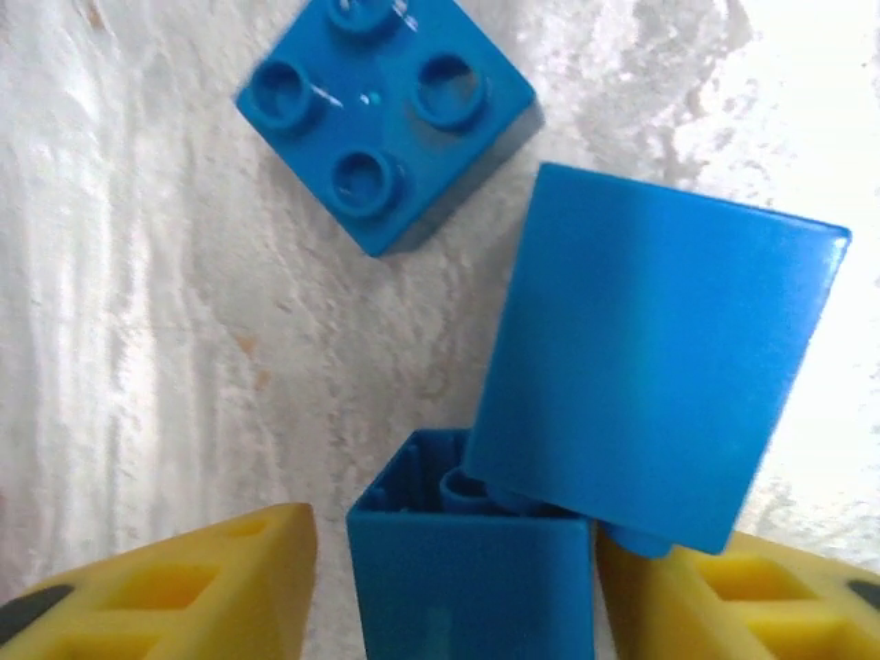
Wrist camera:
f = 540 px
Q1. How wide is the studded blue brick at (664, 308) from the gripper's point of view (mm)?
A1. ~32 mm.

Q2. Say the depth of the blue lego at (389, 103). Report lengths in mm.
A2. ~72 mm.

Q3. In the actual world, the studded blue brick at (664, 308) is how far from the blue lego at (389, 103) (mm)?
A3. ~44 mm.

